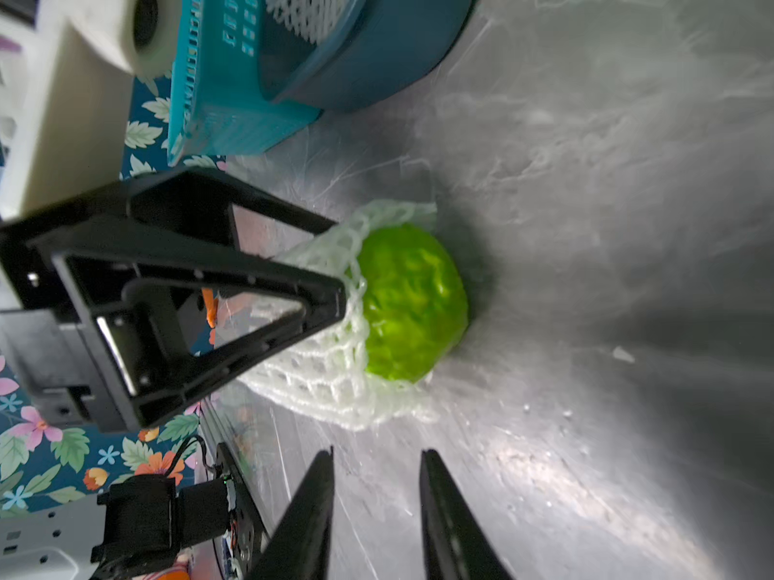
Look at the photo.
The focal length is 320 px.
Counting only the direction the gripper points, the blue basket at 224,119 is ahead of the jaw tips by 23.5cm.
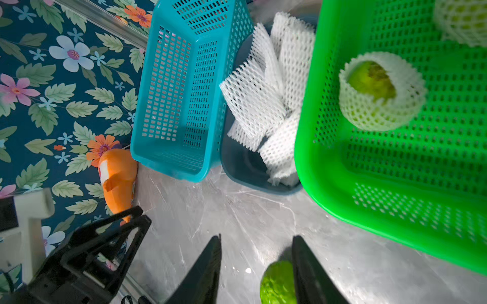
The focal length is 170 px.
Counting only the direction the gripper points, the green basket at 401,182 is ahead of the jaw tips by 11.4cm.
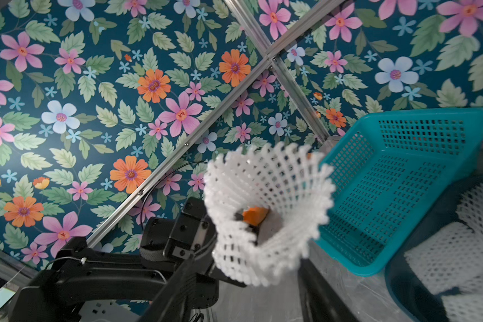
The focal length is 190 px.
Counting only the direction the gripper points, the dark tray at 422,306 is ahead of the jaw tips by 10.4cm.
